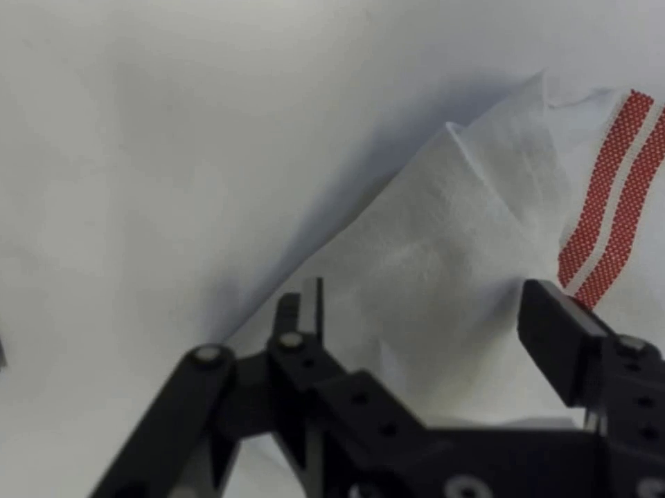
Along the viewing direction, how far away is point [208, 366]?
Approx. 10.7 cm
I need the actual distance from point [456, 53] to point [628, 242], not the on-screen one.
Approx. 9.5 cm
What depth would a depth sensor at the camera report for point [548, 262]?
Approx. 17.4 cm
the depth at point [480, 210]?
Approx. 16.8 cm
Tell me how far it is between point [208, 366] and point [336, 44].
Approx. 13.1 cm
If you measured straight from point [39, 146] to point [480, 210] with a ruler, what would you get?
Approx. 16.8 cm
